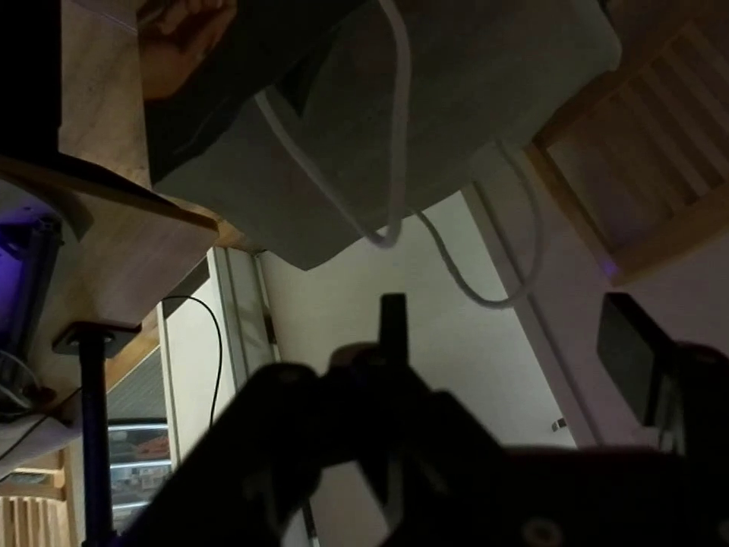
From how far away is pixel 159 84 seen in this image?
300 millimetres

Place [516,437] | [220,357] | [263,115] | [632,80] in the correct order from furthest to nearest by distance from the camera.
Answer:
1. [220,357]
2. [516,437]
3. [632,80]
4. [263,115]

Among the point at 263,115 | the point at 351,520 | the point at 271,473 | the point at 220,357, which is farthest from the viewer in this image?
the point at 220,357

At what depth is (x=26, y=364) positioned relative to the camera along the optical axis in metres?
0.76

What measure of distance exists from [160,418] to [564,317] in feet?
6.65

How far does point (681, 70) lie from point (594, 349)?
0.52 metres

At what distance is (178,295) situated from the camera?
2.08 metres

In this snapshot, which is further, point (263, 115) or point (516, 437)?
point (516, 437)

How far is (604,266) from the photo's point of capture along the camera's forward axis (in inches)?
39.83

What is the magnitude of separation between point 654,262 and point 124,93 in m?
1.33

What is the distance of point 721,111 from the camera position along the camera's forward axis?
86.8 centimetres

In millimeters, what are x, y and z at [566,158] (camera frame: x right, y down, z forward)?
(419, -239, 1125)

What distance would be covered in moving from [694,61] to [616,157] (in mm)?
202

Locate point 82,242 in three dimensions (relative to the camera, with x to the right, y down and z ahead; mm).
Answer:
(-314, -34, 652)

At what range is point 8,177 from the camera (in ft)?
1.81

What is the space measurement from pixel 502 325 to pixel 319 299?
0.74 meters

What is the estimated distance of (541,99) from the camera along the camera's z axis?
292 mm

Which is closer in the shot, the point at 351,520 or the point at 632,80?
the point at 632,80

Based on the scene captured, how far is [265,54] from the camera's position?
254 mm

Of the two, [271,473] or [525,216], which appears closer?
[271,473]

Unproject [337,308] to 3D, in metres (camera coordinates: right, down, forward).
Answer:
(-0.091, 0.122, 1.937)

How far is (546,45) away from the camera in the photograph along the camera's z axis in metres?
0.26

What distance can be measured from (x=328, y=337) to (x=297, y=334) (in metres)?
0.15
